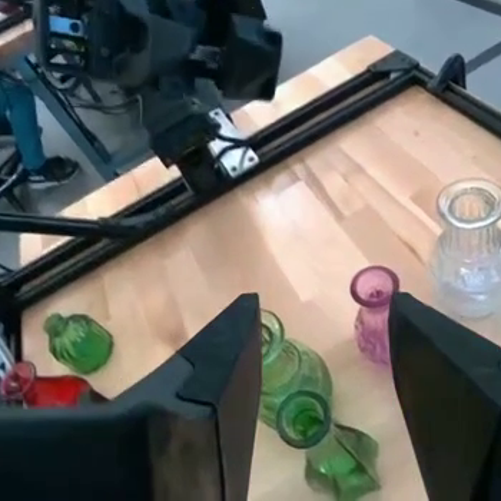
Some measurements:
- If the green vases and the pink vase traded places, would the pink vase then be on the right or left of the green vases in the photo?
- left
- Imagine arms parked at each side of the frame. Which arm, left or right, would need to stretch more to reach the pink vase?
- left
